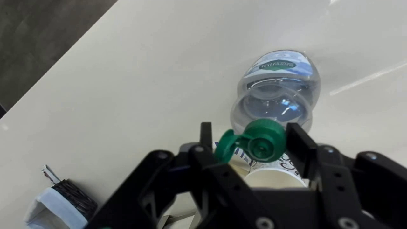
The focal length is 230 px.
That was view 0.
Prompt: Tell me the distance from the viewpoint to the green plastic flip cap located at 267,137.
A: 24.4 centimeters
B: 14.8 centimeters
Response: B

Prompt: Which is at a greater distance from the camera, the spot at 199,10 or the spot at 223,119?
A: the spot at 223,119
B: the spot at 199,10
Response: A

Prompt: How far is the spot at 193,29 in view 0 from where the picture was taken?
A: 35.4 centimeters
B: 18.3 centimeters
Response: A

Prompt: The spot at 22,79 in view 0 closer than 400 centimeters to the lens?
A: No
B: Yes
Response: B

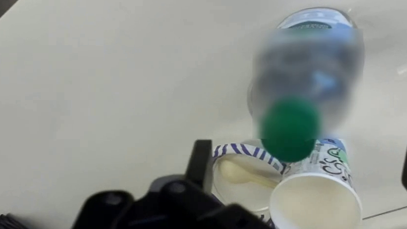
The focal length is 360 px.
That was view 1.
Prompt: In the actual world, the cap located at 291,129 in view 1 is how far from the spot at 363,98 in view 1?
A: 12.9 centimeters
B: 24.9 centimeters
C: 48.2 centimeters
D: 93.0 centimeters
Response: B

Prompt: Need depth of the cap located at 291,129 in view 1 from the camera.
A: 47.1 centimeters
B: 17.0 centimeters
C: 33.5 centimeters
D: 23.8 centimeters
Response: B

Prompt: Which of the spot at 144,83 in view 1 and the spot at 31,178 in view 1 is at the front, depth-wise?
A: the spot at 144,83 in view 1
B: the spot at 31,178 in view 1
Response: A

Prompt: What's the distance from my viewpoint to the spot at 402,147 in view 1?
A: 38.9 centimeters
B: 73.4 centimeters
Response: A

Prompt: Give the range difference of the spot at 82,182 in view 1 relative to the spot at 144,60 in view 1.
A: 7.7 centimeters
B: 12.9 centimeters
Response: B

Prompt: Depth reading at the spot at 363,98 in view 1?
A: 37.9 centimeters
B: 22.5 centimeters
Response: A

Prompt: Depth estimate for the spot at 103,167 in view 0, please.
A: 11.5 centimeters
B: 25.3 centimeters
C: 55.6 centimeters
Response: C

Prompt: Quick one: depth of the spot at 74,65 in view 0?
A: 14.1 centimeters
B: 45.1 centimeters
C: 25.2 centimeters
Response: B

